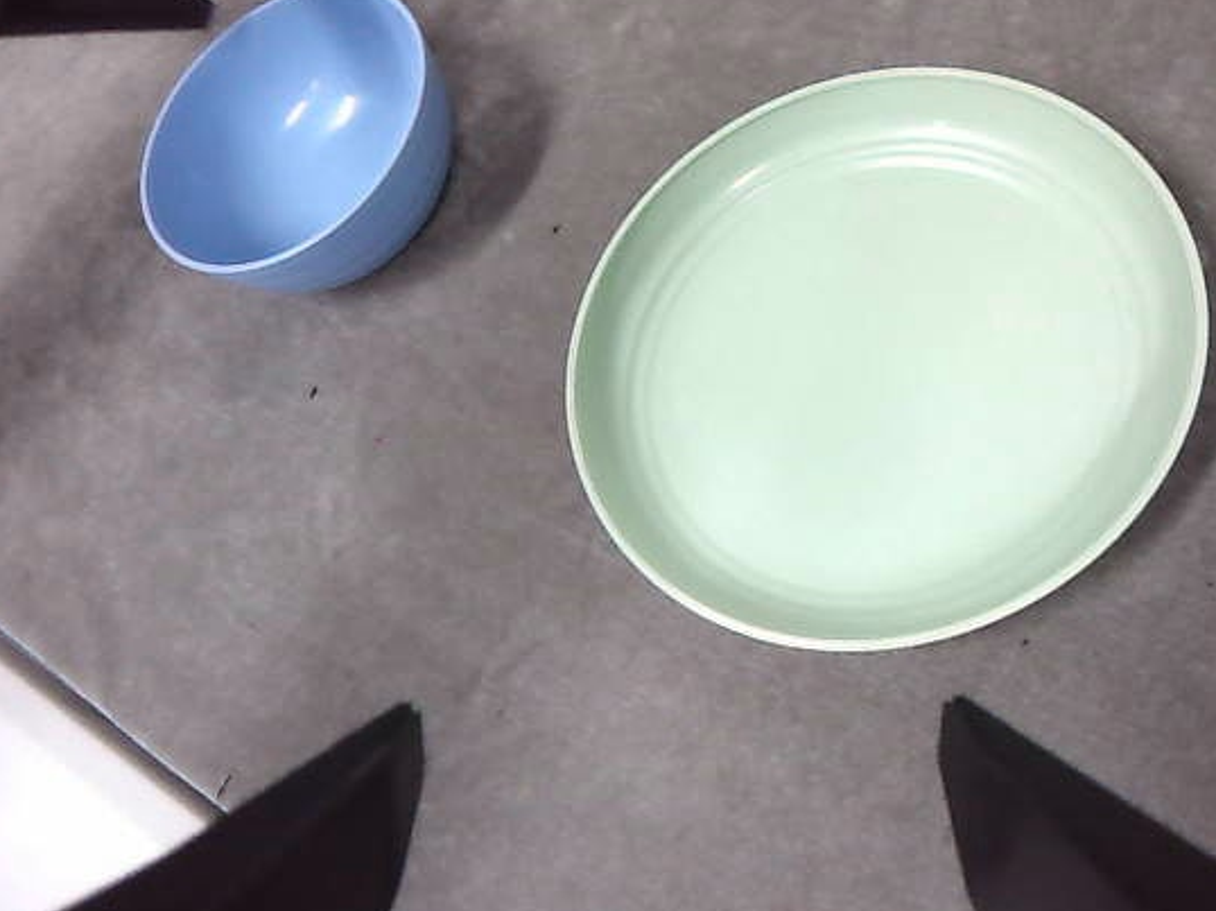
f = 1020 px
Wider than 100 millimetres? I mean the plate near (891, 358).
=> yes
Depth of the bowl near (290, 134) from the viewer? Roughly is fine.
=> It's roughly 461 millimetres from the lens.
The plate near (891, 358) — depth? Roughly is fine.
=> It's roughly 344 millimetres from the lens.
